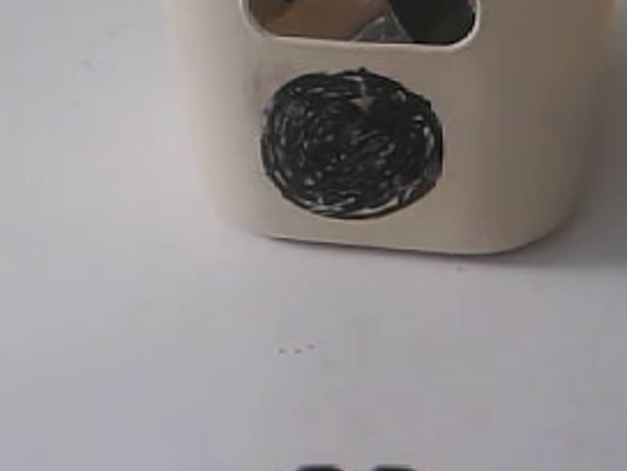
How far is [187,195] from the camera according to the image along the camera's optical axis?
482 millimetres

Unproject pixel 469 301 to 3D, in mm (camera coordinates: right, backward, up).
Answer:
(57, -416, -24)

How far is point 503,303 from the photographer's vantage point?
0.41m

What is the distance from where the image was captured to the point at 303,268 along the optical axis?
436mm

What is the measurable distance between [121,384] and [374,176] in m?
0.12

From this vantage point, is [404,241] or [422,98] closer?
[422,98]

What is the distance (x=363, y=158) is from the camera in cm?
40.8

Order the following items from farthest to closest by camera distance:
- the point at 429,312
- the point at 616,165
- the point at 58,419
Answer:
the point at 616,165 → the point at 429,312 → the point at 58,419

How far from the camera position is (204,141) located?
43.0cm

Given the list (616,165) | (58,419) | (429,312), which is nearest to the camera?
(58,419)

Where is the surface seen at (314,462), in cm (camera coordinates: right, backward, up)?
(0.0, -34.9, -7.0)

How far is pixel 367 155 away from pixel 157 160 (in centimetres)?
13.4

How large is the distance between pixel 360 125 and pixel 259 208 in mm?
61

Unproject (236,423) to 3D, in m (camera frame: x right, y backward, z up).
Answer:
(-0.025, -0.365, -0.061)

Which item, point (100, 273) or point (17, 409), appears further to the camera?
point (100, 273)

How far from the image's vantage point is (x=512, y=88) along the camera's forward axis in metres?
0.38

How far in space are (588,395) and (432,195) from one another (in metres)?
0.09

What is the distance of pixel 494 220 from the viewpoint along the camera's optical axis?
42.1 cm

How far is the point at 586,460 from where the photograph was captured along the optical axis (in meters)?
0.35

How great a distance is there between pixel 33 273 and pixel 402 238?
0.14 metres

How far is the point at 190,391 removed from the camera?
379 mm

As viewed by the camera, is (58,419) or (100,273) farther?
(100,273)
